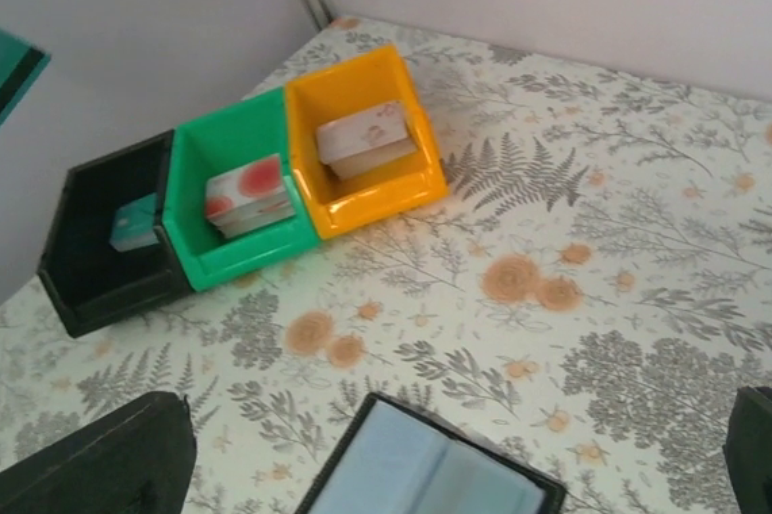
- How big is the gap between the gripper tips and the black card holder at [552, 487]? Use a full sentence.
- The gap from the gripper tips to the black card holder is around 296 mm.
